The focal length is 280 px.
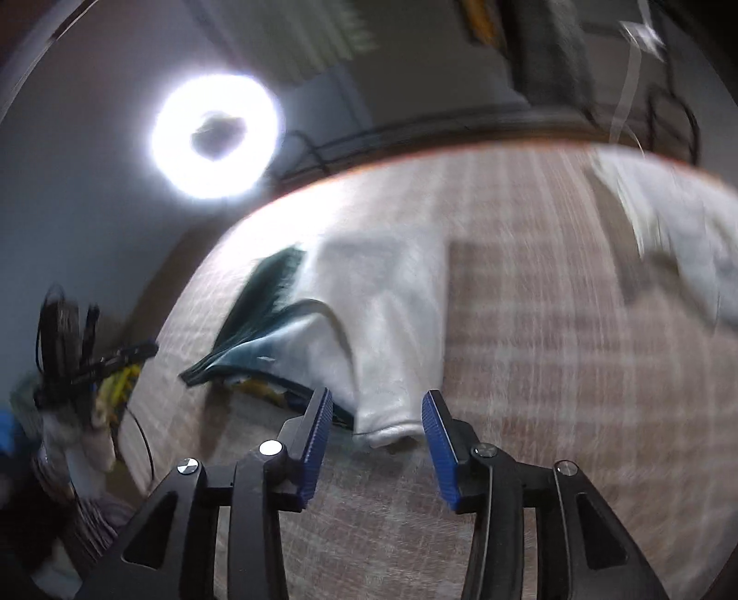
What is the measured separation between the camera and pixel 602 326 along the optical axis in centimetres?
15.5

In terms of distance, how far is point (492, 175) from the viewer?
304 millimetres

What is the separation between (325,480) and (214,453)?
0.137 m

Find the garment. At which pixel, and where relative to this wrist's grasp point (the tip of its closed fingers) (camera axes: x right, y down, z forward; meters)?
(392, 323), offset (0.013, -0.034, 0.078)

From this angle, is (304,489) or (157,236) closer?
(304,489)

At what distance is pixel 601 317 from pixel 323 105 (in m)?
1.570

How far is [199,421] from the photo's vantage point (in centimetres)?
26.7

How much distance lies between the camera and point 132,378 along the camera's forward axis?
61.1 centimetres

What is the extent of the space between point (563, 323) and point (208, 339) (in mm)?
412

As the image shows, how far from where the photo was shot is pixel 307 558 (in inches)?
5.72

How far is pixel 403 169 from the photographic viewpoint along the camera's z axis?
1.315 ft

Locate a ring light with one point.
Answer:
(217, 134)

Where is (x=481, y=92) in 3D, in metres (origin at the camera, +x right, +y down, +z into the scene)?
(0.499, -1.046, 0.918)

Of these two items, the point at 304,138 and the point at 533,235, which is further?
the point at 304,138

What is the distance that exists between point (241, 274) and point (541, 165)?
0.472 m

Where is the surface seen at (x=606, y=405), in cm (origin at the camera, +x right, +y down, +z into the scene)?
(14.8, 5.3, 12.8)

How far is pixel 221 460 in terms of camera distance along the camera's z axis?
0.223m

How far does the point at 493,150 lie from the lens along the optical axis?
34.1 centimetres

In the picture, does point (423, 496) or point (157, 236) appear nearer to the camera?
point (423, 496)
